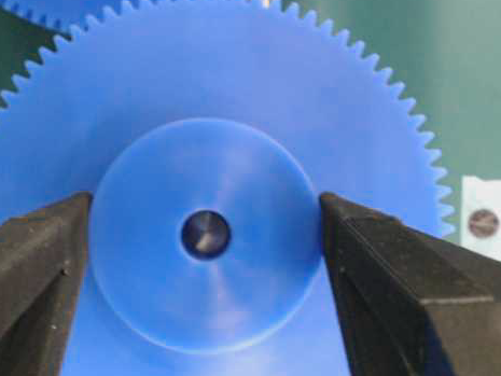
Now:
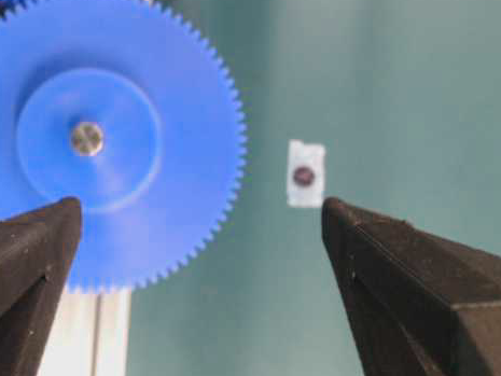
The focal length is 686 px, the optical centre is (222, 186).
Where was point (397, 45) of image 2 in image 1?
out of view
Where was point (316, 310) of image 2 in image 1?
hidden
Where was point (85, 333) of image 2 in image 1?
out of view
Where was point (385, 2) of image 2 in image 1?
out of view
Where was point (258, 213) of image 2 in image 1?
hidden
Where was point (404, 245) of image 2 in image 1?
on the gripper
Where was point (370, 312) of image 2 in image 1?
on the gripper
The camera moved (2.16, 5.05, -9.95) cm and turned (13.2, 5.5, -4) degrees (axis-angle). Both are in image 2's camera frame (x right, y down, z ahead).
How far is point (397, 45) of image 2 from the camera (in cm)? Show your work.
Same point in image 1: out of view, so can't triangulate
Depth by eye ≈ 34.4 cm
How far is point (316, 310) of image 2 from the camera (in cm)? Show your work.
Same point in image 1: hidden, so can't triangulate
Depth by eye ≈ 32.8 cm
